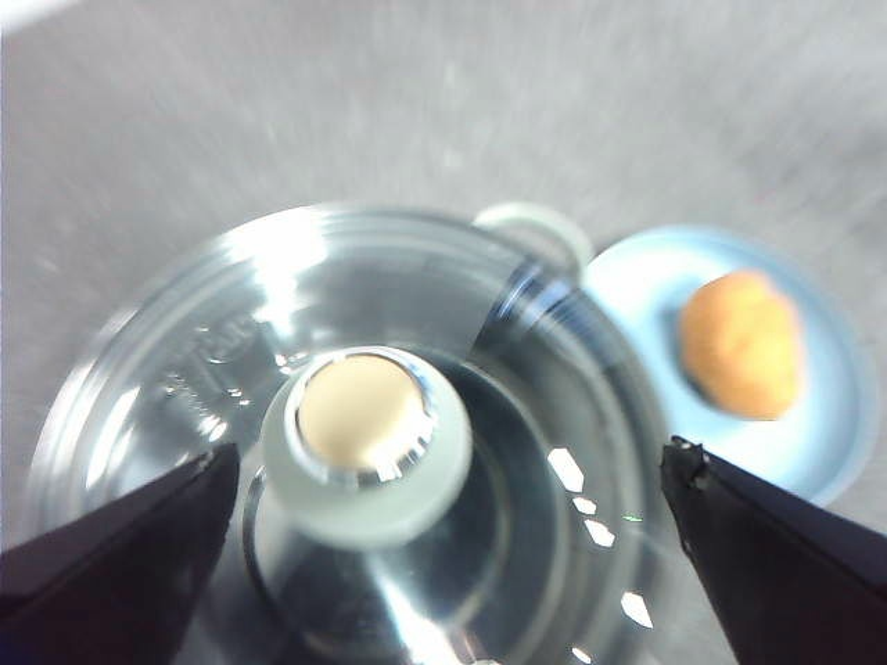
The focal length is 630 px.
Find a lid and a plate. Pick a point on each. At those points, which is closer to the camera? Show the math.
Lid: at (503, 449), depth ≈ 34.8 cm
Plate: at (811, 450), depth ≈ 39.5 cm
Comparison: 34.8 < 39.5
Closer to the camera: lid
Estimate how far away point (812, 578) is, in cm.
8.9
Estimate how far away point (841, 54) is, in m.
0.571
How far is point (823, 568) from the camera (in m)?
0.086
